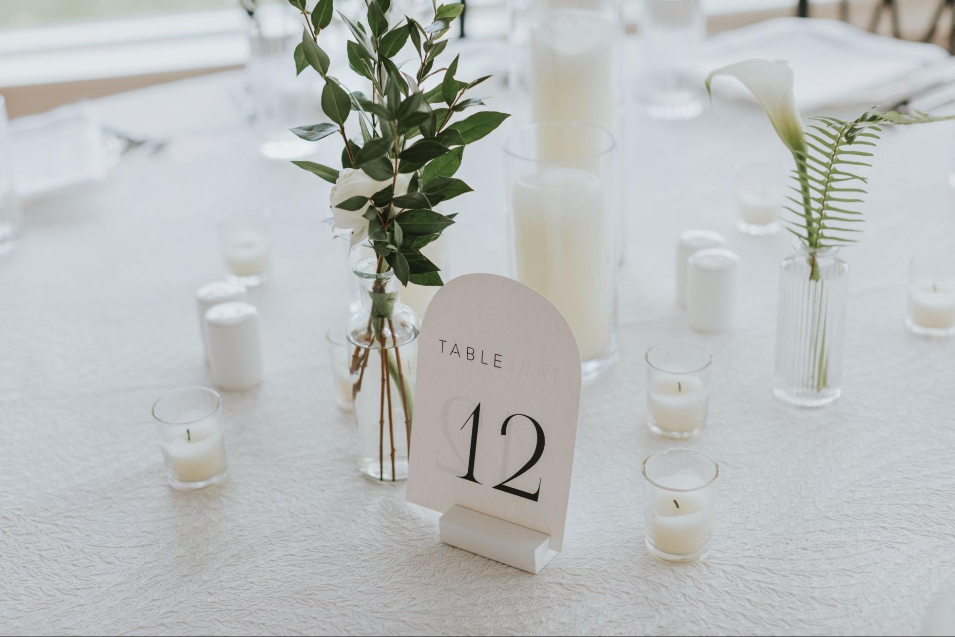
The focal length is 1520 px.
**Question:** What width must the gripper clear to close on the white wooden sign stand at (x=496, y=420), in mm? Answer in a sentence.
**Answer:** The span of the white wooden sign stand at (x=496, y=420) from edge to edge is 95mm.

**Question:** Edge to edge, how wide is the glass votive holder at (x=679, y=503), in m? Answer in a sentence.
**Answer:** The physical width of the glass votive holder at (x=679, y=503) comes out to 0.041m.

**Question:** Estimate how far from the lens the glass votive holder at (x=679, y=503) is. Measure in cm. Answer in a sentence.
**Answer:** The estimated depth of the glass votive holder at (x=679, y=503) from the camera is 87.0cm.

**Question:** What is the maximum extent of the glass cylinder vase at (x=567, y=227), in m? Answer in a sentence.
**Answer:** Measured end to end, the glass cylinder vase at (x=567, y=227) is approximately 0.173m.

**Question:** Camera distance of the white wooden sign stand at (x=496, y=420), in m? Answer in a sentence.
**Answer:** The estimated depth of the white wooden sign stand at (x=496, y=420) from the camera is 0.883m.

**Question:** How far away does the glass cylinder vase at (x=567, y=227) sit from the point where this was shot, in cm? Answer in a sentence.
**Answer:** Measured from the camera, the glass cylinder vase at (x=567, y=227) is 101.3cm away.

